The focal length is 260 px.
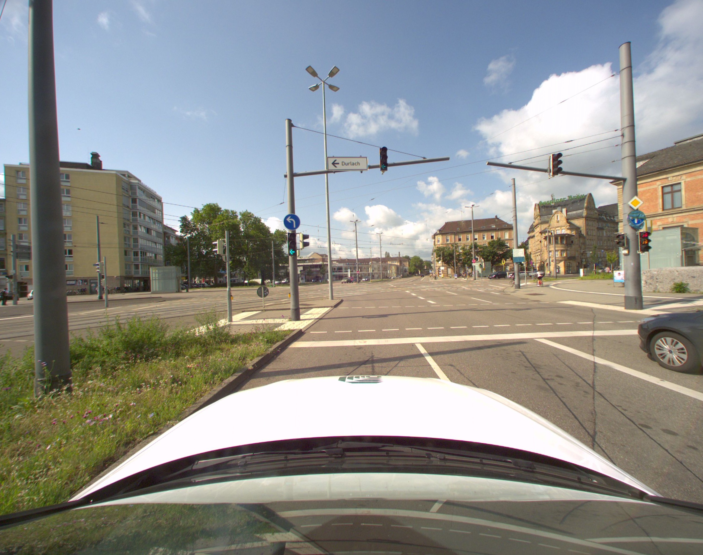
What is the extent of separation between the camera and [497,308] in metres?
12.1

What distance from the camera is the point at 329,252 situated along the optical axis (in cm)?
1696

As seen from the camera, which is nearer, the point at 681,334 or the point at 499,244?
the point at 681,334

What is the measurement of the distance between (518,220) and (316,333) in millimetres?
24995

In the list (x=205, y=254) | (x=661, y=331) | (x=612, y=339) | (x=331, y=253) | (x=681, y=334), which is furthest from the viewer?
(x=205, y=254)

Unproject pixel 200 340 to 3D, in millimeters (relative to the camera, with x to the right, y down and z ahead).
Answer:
(-3600, 1476, 6055)

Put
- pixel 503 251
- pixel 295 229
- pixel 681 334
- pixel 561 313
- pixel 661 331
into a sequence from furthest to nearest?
pixel 503 251
pixel 561 313
pixel 295 229
pixel 661 331
pixel 681 334

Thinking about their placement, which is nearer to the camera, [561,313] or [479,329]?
[479,329]

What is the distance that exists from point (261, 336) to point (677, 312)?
761 cm

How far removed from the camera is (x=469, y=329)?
7.49m

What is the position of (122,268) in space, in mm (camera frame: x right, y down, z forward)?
(-45243, -1363, 51006)

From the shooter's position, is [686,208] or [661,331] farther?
[686,208]

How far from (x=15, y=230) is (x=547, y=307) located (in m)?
76.2

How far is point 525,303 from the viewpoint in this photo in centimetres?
1422

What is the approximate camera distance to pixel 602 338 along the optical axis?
6165mm

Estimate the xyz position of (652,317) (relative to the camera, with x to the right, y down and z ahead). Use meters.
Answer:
(5.00, 0.69, 4.45)

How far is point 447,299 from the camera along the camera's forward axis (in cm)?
1755

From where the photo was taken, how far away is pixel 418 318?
9.55m

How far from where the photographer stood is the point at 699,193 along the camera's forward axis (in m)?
24.3

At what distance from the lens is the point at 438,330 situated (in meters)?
7.47

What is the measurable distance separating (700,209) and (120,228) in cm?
8172

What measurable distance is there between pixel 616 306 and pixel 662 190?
25895 millimetres

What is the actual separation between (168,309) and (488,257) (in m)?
82.2
